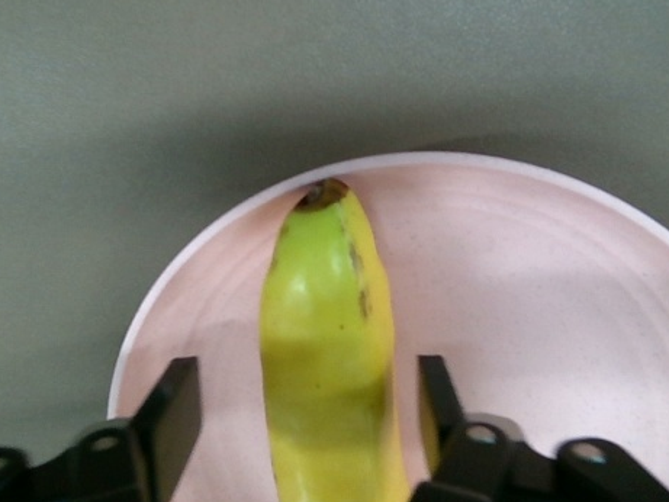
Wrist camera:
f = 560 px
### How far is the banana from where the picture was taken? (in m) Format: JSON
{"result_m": 0.143}

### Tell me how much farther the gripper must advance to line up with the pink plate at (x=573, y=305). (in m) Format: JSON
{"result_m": 0.005}

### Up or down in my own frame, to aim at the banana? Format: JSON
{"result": "up"}

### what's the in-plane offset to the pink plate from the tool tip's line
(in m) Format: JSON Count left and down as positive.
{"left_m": -0.080, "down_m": -0.021}

